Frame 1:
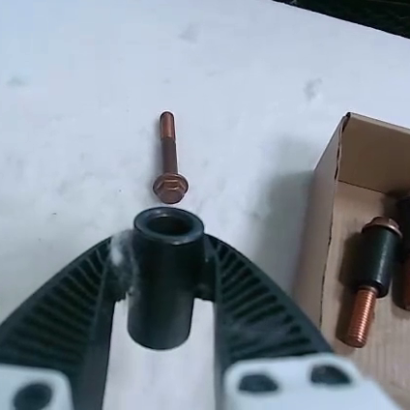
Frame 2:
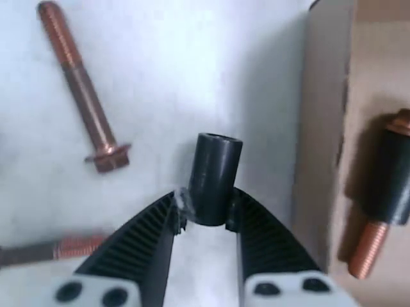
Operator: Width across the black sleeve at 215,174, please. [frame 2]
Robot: Just about 18 mm.
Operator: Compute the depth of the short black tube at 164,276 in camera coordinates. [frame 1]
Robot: Roughly 116 mm from the viewpoint.
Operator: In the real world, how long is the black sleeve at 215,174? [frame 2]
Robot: Best guess, 37 mm.
